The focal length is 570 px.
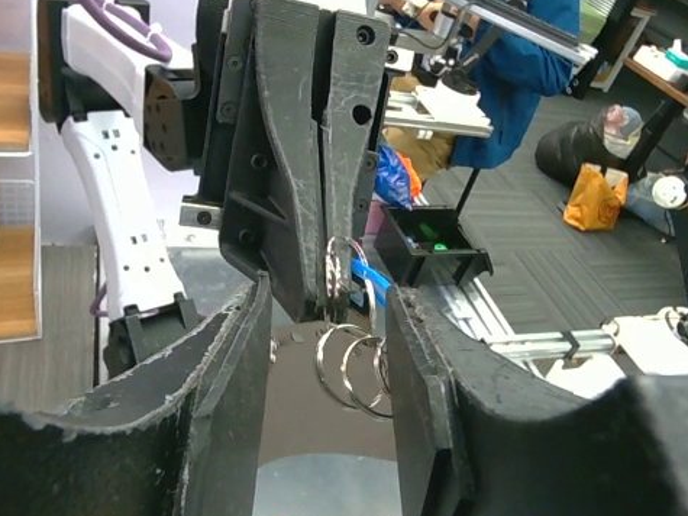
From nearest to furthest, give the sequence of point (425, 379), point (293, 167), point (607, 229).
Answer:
point (425, 379) → point (293, 167) → point (607, 229)

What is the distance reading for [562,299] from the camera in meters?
2.50

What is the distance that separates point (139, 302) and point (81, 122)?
17.5 centimetres

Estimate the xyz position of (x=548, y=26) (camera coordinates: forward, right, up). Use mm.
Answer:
(841, 310, 351)

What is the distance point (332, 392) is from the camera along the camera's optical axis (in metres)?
0.68

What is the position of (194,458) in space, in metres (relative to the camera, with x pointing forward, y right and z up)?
(0.070, -0.018, -0.024)

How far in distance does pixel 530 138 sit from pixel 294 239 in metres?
4.02

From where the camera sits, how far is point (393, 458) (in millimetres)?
661

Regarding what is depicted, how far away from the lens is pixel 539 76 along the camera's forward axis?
132.0cm

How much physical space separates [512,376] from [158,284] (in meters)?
0.50

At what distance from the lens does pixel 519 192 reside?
10.557 ft

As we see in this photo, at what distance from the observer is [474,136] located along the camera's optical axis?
1.46m

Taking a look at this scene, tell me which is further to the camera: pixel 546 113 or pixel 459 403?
pixel 546 113

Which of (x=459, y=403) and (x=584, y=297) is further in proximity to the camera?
(x=584, y=297)

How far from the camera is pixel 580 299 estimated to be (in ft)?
8.33

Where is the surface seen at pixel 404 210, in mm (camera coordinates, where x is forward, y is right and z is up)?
(931, 100, 78)

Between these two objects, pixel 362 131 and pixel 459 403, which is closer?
pixel 459 403

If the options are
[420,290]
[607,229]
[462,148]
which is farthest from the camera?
[607,229]

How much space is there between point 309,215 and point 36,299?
0.57 metres

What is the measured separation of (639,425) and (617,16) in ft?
17.31

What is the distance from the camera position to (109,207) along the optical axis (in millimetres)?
524

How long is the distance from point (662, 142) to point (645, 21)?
4.406ft

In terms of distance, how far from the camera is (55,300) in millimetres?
692
